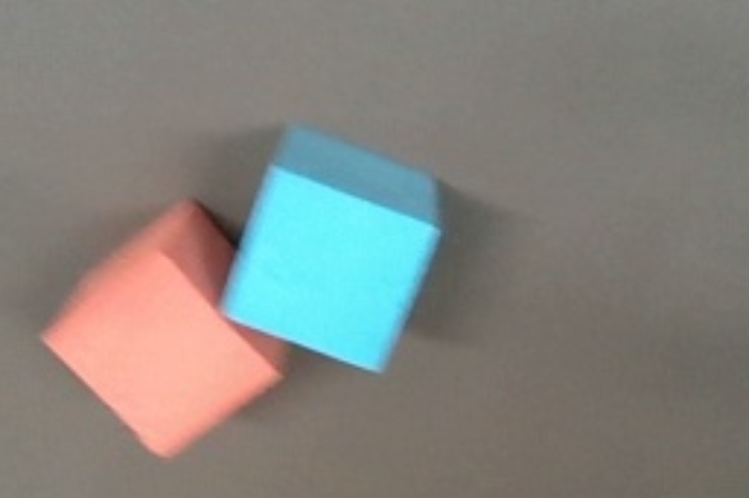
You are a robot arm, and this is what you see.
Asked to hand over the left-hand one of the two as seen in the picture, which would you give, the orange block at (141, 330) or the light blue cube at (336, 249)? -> the orange block
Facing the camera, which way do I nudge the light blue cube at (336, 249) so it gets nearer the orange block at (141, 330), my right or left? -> right
